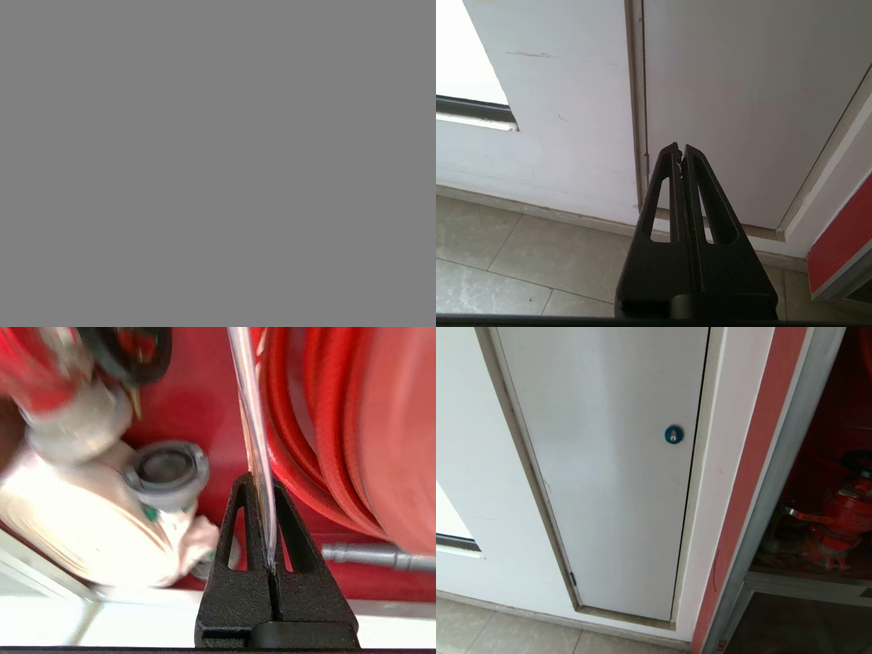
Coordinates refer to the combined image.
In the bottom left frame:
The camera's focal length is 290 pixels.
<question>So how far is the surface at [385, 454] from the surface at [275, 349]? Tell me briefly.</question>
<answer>4.2 in</answer>
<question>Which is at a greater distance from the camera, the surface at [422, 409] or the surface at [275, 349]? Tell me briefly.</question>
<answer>The surface at [275, 349], I'd say.</answer>
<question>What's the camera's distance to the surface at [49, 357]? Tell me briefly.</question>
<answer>Looks like 8.4 in.</answer>
